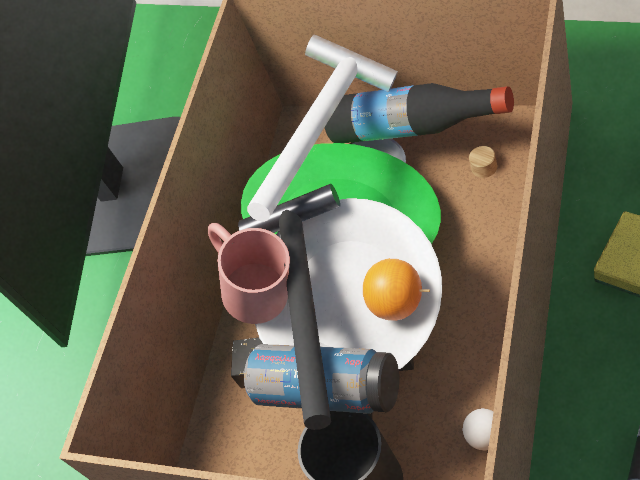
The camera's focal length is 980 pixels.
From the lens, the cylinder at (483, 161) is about one hundred twenty centimetres away.
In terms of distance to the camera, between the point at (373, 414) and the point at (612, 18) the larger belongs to the point at (612, 18).
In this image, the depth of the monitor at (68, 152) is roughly one hundred twenty-two centimetres.
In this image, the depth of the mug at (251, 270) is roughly one hundred six centimetres.
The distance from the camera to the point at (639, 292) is one hundred seven centimetres.
